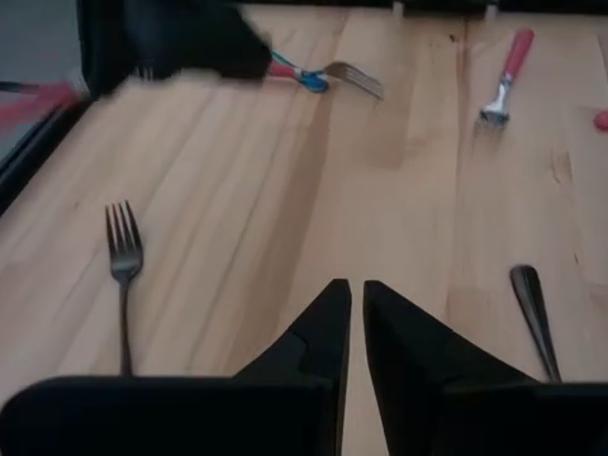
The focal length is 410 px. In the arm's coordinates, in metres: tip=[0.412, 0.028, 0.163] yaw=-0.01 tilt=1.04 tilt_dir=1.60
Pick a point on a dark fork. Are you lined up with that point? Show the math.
Dark fork: at (122, 226)
Where the gripper would land if lowered straight down: (365, 446)
Error right in the picture: about -0.192 m
Error up in the picture: about 0.166 m
Picture right, in the arm's axes = (cos(yaw), sin(yaw)) = (cos(-0.01), sin(-0.01)) = (1.000, -0.010)
Picture up, in the arm's axes = (-sin(yaw), cos(yaw)) = (0.010, 1.000)
Move = error right * picture right + error up * picture up = -0.192 * (1.000, -0.010) + 0.166 * (0.010, 1.000) = (-0.190, 0.168) m
New position = tip + move = (0.412, 0.028) + (-0.190, 0.168) = (0.222, 0.196) m
Length of the move = sqrt((-0.190)^2 + 0.168^2) = 0.254 m
Lined up (within 0.02 m)? 0.254 >= 0.02, so no
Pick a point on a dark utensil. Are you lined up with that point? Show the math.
Dark utensil: at (523, 276)
Where the gripper would land if lowered straight down: (365, 446)
Error right in the picture: about 0.117 m
Error up in the picture: about 0.104 m
Picture right, in the arm's axes = (cos(yaw), sin(yaw)) = (cos(-0.01), sin(-0.01)) = (1.000, -0.010)
Picture up, in the arm's axes = (-sin(yaw), cos(yaw)) = (0.010, 1.000)
Move = error right * picture right + error up * picture up = 0.117 * (1.000, -0.010) + 0.104 * (0.010, 1.000) = (0.118, 0.103) m
New position = tip + move = (0.412, 0.028) + (0.118, 0.103) = (0.530, 0.131) m
Length of the move = sqrt(0.118^2 + 0.103^2) = 0.157 m
Lined up (within 0.02 m)? 0.157 >= 0.02, so no
